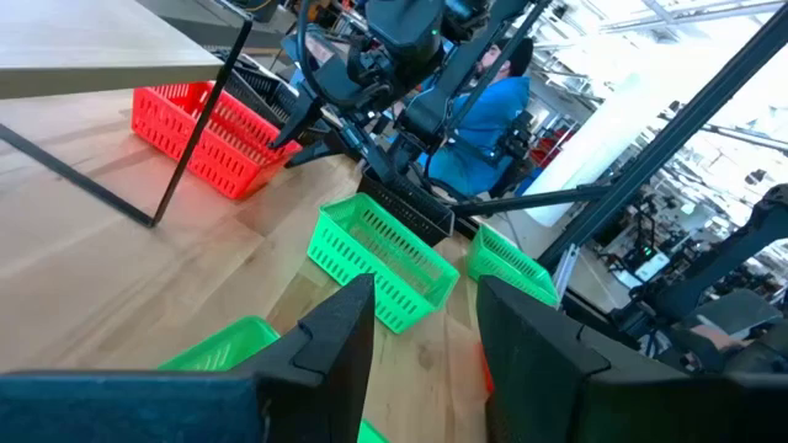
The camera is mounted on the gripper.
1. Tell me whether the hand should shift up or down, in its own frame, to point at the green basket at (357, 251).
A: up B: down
B
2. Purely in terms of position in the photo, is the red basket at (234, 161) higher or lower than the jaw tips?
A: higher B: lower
A
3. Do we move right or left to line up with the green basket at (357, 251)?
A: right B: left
B
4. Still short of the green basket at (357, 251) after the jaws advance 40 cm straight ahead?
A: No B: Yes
A
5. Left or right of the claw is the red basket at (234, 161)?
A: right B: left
B
